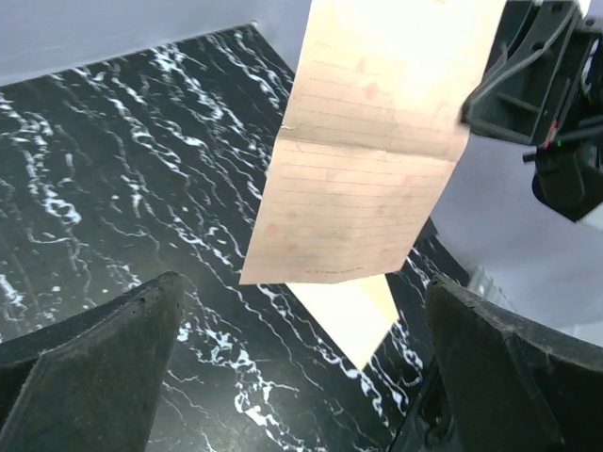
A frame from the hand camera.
Q: Measured from the camera, is the point at (448, 216) farther than the point at (121, 130)? True or false?
A: true
Q: distance camera the point at (320, 310)
(Unit: cm)
A: roughly 61.6 centimetres
Q: Note to self: check how much farther the point at (268, 423) is from the camera than the point at (580, 381). (Unit: cm)
A: roughly 43.7 centimetres
Q: How far from the camera would you say the point at (166, 416) is? (Unit: cm)
A: roughly 44.6 centimetres
Q: Let me know the depth of the point at (207, 362). (Unit: cm)
A: roughly 49.5 centimetres
Q: Calculate the distance from the point at (320, 310) to the point at (580, 381). (Unit: cm)
A: roughly 56.2 centimetres
